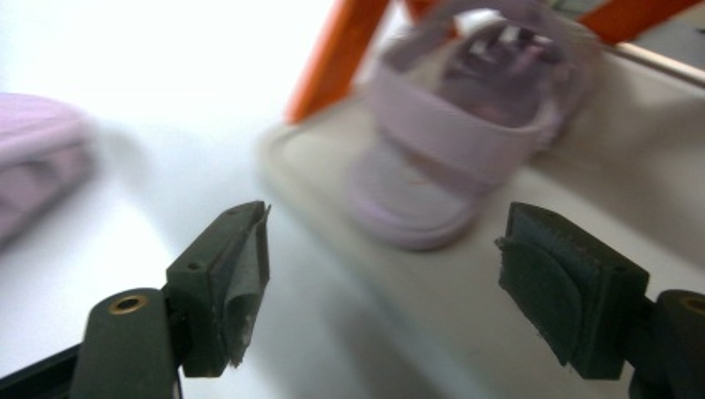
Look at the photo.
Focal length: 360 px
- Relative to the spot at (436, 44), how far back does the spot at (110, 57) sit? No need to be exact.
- 8 cm.
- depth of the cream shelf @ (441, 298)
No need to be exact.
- 13 cm.
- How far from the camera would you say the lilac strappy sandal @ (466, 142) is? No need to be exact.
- 11 cm.
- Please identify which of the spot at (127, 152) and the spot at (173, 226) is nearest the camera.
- The spot at (173, 226).
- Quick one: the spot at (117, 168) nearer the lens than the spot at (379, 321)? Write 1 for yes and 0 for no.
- 0
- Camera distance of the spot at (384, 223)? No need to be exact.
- 14 cm.
